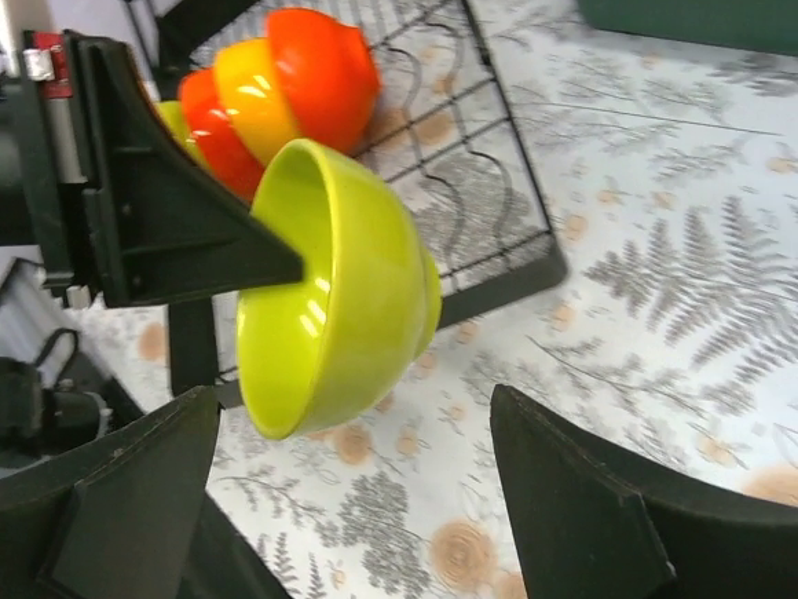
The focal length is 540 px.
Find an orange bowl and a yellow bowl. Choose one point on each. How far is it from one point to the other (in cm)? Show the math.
Orange bowl: at (328, 76), depth: about 36.5 cm
Yellow bowl: at (325, 343), depth: about 15.8 cm
Offset across the image: about 17.6 cm
Depth offset = 36.5 - 15.8 = 20.7 cm
Total distance = sqrt(offset across the image^2 + depth offset^2) = sqrt(17.6^2 + 20.7^2) = 27.2 cm
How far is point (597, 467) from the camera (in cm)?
8.8
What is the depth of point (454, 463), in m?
0.351
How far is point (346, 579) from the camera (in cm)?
37.0
